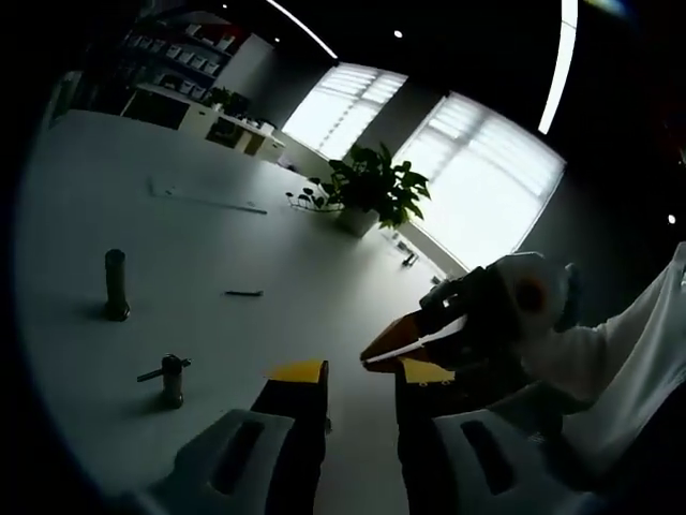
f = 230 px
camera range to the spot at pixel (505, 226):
201.8 centimeters.
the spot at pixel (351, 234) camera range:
84.9 centimeters.
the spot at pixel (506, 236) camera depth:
201.5 centimeters.
